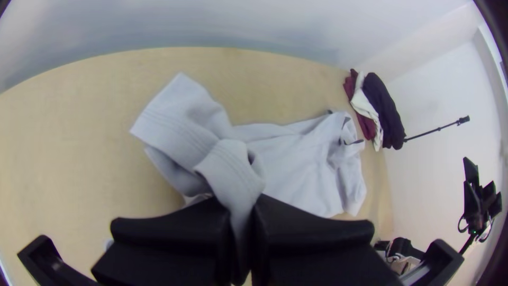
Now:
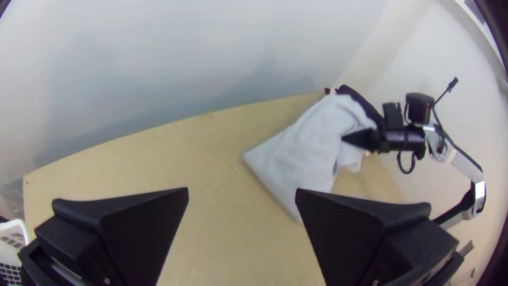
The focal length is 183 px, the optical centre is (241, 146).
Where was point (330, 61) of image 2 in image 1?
[362, 46]
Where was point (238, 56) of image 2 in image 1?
out of view
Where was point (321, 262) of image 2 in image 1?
on the gripper
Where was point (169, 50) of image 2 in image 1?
out of view
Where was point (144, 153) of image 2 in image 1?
[139, 76]
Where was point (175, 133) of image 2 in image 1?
[188, 59]
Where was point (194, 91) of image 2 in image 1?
[218, 21]
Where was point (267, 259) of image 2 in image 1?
hidden
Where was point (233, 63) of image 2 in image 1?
[274, 5]
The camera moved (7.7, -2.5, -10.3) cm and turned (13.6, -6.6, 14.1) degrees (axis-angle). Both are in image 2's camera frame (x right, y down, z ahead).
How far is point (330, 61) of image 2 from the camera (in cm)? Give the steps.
In image 1: (362, 46)
Lens distortion: too large to triangulate
Depth by eye ≈ 78.0 cm
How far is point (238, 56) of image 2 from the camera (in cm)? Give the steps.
In image 1: out of view, so can't triangulate
Depth by eye ≈ 52.1 cm
